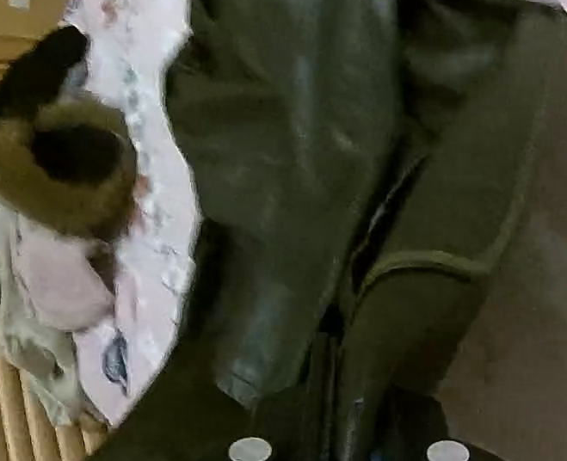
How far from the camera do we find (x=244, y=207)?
567 millimetres

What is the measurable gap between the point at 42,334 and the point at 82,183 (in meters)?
0.34

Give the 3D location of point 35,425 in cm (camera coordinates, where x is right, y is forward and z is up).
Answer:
(-60.2, 111.2, -46.0)

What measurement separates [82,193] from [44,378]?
481 mm

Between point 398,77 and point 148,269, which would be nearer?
point 398,77

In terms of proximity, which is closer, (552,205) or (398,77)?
(552,205)

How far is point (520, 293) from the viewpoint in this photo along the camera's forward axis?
325 millimetres

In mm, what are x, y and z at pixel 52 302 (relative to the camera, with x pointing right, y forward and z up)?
(-464, 987, -143)

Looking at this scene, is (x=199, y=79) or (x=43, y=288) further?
(x=43, y=288)

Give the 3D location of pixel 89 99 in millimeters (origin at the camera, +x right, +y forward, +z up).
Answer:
(-401, 1016, 263)

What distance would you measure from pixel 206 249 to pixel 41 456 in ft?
2.74

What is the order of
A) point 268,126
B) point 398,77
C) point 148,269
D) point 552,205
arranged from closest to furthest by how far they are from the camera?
point 552,205 < point 398,77 < point 268,126 < point 148,269

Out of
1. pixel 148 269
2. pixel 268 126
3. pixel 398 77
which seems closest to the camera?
pixel 398 77

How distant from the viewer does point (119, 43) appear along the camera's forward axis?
3.489 ft

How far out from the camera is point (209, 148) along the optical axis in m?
0.61

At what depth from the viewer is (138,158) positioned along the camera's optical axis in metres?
0.91

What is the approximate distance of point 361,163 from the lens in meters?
0.41

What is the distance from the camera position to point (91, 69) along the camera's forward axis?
4.033 feet

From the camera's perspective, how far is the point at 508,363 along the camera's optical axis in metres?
0.33

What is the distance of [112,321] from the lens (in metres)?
0.97

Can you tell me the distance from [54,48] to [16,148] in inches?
20.00

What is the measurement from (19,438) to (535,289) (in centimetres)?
118.7

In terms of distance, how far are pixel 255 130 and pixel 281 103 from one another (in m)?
0.05
